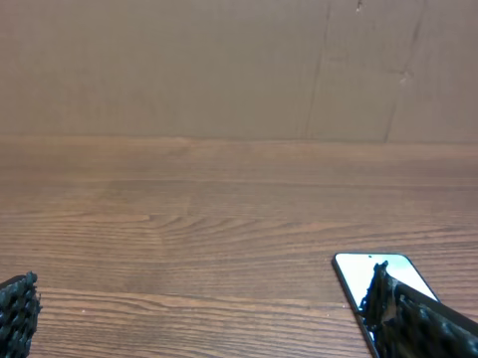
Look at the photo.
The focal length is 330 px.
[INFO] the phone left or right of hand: right
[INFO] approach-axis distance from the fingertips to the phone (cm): 18.1
